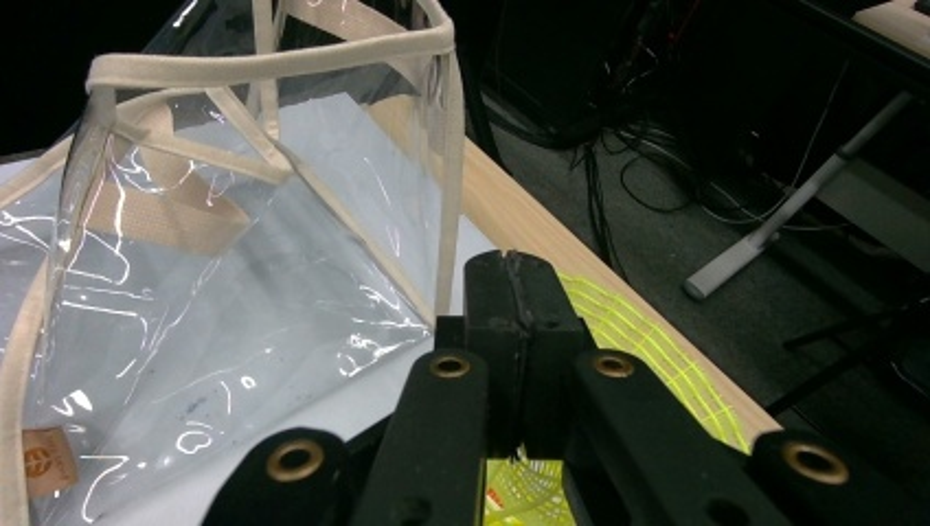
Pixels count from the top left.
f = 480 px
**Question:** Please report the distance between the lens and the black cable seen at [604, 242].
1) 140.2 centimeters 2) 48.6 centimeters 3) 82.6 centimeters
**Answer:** 1

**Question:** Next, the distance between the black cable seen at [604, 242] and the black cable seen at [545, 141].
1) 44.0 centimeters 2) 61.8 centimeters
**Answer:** 1

